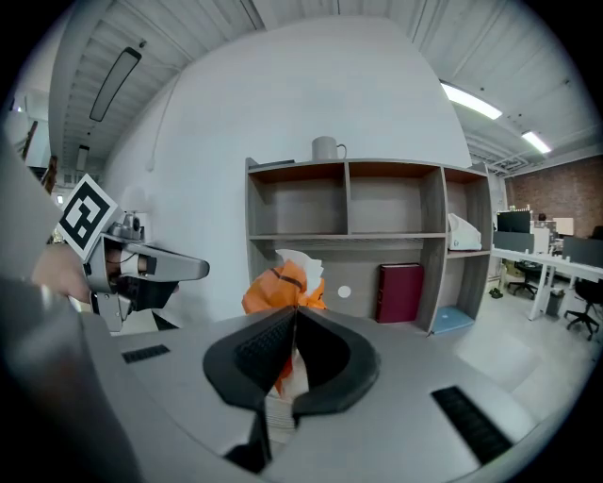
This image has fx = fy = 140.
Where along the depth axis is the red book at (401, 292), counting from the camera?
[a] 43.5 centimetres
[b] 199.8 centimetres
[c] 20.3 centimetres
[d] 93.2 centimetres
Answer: a
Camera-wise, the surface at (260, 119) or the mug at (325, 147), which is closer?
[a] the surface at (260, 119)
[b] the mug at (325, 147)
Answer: b
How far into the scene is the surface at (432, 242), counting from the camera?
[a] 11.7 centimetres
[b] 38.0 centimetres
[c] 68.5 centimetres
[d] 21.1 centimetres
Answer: b
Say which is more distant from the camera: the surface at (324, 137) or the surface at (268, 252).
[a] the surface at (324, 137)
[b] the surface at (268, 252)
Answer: b
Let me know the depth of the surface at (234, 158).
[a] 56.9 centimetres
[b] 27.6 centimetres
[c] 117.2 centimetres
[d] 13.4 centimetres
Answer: a
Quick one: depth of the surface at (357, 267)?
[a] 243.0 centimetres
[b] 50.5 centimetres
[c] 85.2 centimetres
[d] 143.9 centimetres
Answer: b
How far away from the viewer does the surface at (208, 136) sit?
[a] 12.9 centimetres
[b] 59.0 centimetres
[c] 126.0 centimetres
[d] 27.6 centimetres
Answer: b
